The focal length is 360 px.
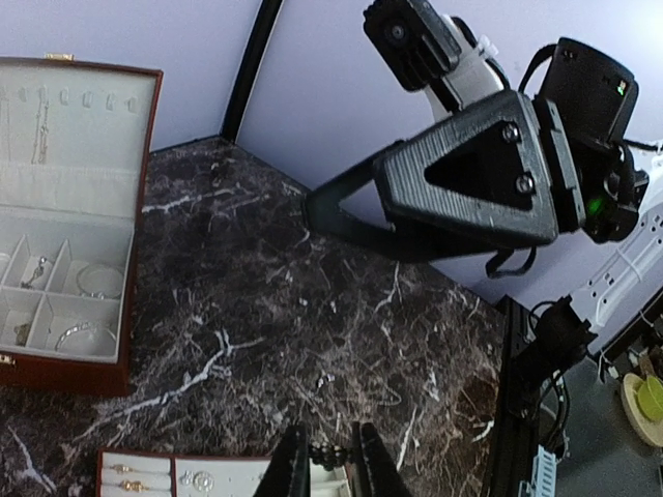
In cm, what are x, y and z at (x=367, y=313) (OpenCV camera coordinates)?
(6.1, 8.6, 48.1)

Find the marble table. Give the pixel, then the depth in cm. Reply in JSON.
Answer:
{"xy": [311, 331], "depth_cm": 42.1}

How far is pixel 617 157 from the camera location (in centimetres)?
17.6

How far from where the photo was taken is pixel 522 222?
0.374 ft

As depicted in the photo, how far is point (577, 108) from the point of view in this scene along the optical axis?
16.0 cm

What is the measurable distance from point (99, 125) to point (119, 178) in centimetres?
6.3

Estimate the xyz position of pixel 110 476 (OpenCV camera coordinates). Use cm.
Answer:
(-16.0, 17.0, 19.7)

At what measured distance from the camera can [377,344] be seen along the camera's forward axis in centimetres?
44.3

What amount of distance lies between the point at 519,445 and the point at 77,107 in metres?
0.666

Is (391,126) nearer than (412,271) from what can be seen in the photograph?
No

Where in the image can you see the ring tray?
(145, 479)

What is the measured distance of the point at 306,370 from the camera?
374mm

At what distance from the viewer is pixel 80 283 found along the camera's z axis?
326 mm

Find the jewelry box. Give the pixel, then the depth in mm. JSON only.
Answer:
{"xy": [62, 371], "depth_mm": 223}

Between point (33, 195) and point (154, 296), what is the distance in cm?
18.7

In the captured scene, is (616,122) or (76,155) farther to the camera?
(76,155)

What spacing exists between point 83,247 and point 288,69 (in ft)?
1.838

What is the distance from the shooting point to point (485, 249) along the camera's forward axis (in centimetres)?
15.4

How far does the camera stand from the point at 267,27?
658 millimetres

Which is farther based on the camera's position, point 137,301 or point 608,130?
point 137,301
